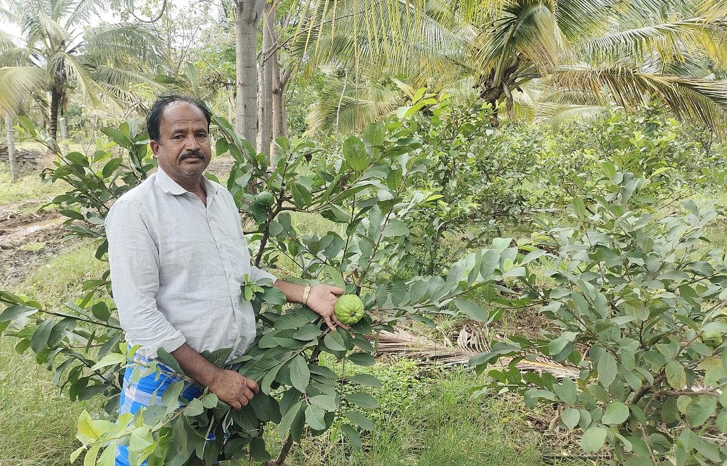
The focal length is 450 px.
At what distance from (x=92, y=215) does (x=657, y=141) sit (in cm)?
318

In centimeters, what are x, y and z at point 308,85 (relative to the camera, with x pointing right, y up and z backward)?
(-119, 315, -968)

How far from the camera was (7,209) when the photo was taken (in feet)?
23.2

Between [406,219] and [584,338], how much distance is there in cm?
151

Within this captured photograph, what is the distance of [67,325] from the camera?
4.28 feet

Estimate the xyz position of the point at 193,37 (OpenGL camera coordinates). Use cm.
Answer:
(-599, 689, -1591)

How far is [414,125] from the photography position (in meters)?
2.89

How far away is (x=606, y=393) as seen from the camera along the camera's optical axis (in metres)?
1.28

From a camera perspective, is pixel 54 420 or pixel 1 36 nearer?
pixel 54 420

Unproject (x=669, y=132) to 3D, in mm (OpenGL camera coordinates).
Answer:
(2195, 720, -3240)

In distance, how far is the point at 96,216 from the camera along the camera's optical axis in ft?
5.54

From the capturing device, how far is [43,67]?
435 inches

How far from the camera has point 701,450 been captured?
103cm

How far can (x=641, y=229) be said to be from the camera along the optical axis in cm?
152

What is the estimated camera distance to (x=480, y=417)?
2.26 m

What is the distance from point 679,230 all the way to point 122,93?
46.9 ft

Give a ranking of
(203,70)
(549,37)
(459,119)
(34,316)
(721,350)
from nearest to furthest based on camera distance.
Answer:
1. (721,350)
2. (34,316)
3. (459,119)
4. (549,37)
5. (203,70)

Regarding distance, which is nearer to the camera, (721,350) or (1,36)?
(721,350)

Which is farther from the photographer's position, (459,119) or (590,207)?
(459,119)

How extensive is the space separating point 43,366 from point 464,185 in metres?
2.91

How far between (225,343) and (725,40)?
684 cm

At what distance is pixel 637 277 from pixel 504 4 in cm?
468

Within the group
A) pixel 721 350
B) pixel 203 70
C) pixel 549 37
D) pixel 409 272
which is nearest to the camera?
pixel 721 350
